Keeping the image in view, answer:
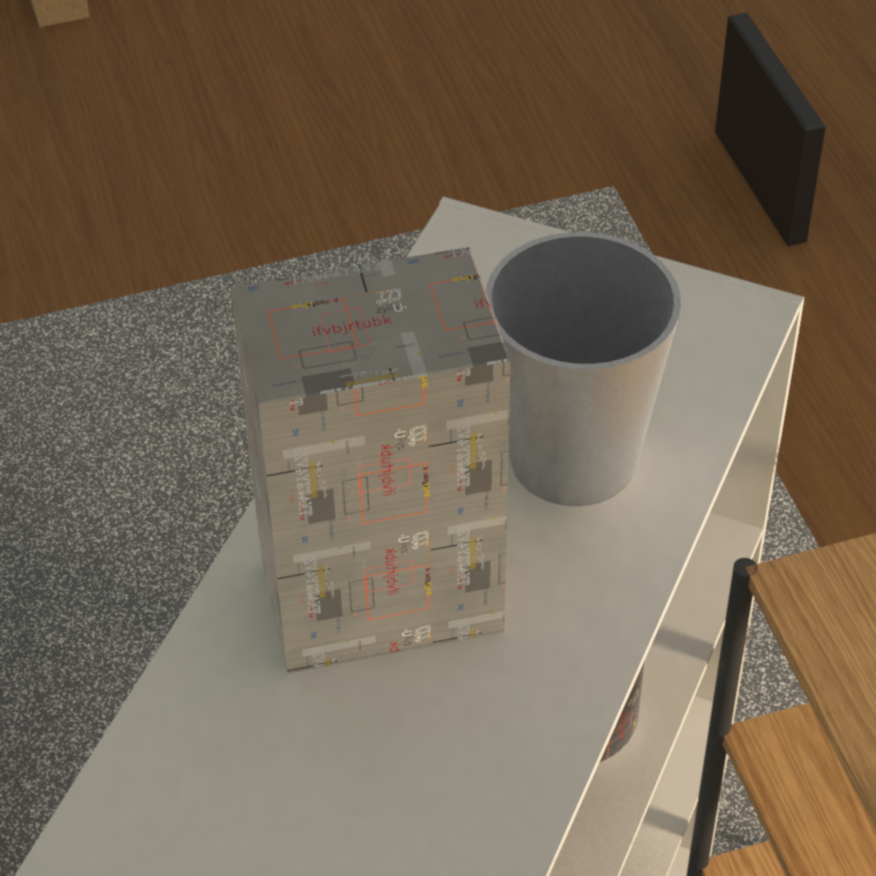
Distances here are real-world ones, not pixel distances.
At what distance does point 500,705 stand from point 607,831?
0.193 meters

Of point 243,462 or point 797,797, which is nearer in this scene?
point 797,797

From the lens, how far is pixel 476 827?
0.861 metres

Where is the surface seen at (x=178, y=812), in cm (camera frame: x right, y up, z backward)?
(-10.7, -15.4, -86.7)

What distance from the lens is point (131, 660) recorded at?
1.583 meters

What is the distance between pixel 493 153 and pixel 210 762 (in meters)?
2.418

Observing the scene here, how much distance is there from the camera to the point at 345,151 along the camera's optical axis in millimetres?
3232

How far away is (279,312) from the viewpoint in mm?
817

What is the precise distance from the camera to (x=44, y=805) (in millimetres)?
1499

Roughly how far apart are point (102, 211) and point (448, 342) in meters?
2.414

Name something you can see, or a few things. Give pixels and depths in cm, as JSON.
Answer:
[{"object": "cup", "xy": [582, 321], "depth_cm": 97.4}]

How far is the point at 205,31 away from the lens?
11.269ft

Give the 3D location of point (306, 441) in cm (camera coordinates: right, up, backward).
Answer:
(-5.0, -0.1, -80.6)

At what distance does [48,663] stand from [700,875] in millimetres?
547

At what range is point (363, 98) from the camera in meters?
3.317

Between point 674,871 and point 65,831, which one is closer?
point 65,831

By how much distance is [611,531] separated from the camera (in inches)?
37.99

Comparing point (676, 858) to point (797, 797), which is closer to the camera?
point (797, 797)
